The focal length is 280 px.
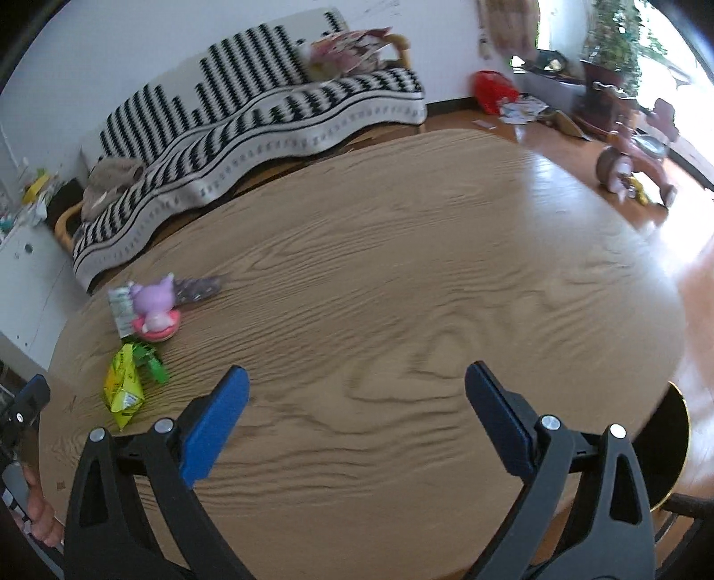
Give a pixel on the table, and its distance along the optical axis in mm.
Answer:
(402, 290), 235 mm

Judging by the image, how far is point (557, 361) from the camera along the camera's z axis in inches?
6.38

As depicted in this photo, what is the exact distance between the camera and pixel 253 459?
16.9 centimetres

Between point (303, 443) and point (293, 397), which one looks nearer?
point (303, 443)

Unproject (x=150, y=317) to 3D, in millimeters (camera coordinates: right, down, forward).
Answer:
(-227, 28, 233)

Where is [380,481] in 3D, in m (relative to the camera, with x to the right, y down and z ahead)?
(0.014, 0.123, 0.146)

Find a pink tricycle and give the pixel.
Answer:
(634, 156)

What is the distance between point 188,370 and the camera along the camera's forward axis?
9.15 inches

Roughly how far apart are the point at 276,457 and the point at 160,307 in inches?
8.14

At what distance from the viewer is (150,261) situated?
39.3cm

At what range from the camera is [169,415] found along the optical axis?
203 mm

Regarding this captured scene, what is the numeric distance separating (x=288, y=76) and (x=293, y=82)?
44 millimetres

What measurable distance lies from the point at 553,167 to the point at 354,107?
2.340 ft

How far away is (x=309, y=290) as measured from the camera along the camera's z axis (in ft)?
0.848

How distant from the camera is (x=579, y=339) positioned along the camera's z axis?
16.5 cm

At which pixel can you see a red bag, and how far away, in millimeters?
[493,92], 1392 millimeters

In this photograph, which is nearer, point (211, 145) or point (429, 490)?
point (429, 490)

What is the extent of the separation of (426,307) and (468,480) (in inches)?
5.43

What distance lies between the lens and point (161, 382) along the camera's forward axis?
221mm

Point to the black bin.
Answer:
(665, 451)

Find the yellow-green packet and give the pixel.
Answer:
(124, 386)

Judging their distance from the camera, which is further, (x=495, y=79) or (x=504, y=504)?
(x=495, y=79)
